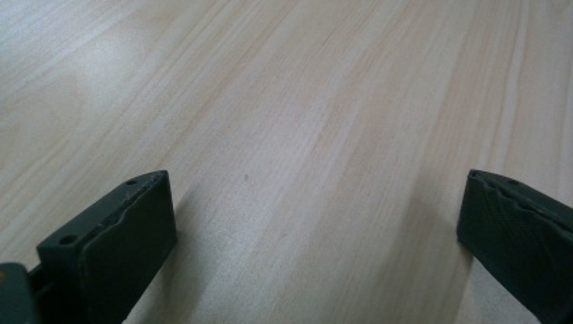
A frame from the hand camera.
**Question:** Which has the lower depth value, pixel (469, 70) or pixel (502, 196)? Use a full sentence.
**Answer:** Comparing pixel (469, 70) and pixel (502, 196), the smaller distance from the camera belongs to pixel (502, 196).

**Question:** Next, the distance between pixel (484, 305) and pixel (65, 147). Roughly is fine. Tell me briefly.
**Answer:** Straight-line distance, pixel (484, 305) to pixel (65, 147): 15 cm.

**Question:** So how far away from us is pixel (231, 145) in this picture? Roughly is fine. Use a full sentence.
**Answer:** The range from the camera to pixel (231, 145) is 11 cm.

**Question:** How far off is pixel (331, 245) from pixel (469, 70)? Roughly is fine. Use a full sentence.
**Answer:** Measured in 3D, the distance from pixel (469, 70) to pixel (331, 245) is 10 cm.

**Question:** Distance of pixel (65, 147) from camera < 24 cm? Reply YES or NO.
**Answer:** YES

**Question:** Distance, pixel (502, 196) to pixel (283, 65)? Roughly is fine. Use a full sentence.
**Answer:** From pixel (502, 196) to pixel (283, 65) it is 10 cm.

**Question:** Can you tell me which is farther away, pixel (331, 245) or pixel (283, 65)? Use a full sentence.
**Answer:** When pixel (331, 245) and pixel (283, 65) are compared by camera distance, the farther is pixel (283, 65).

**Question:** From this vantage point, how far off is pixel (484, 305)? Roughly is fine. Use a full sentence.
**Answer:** In this image, the depth of pixel (484, 305) is roughly 9 cm.

